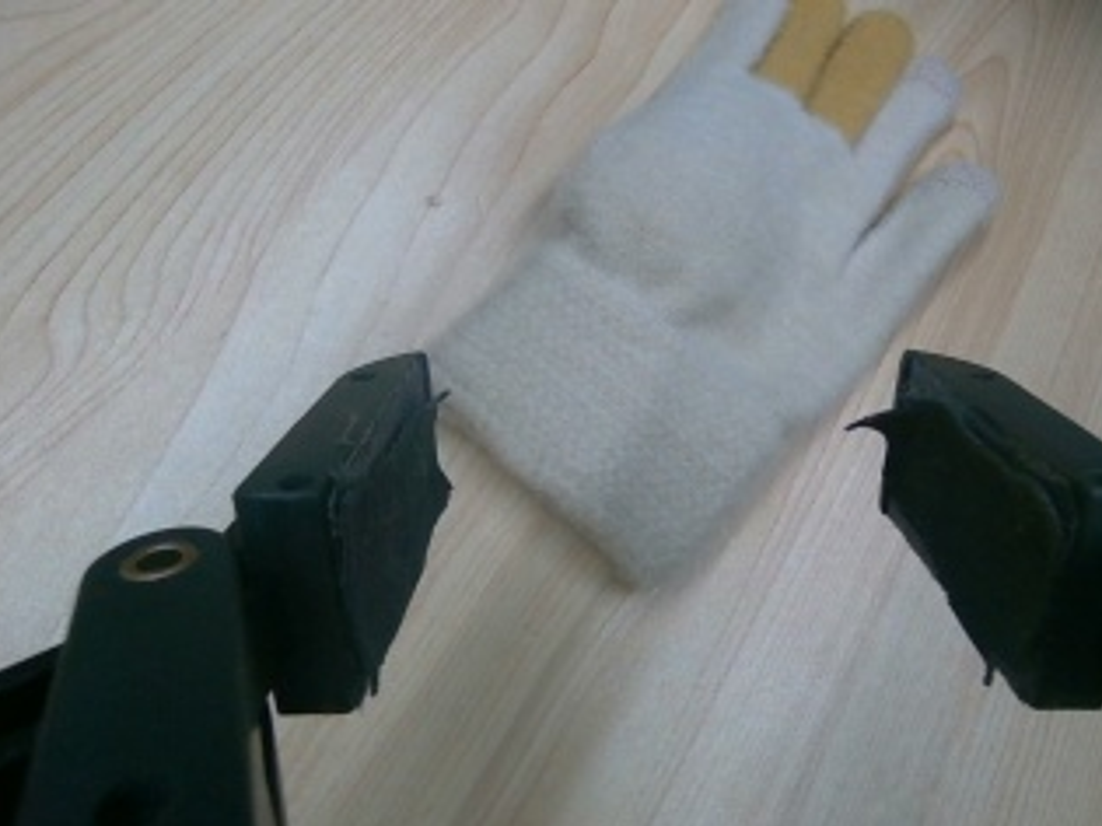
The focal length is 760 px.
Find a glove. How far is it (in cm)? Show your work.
Location: (690, 320)
Endpoints: (588, 149), (855, 380)
Size in the image = sqrt((855 - 588)^2 + (380 - 149)^2) = 353 px
Physical size: about 9.2 cm
Depth = focal length * physical size / size in the image = 760 * 9.2 / 353 = 19.8 cm
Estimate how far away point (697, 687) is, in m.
0.165
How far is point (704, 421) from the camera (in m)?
0.176
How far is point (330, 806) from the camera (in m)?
0.145
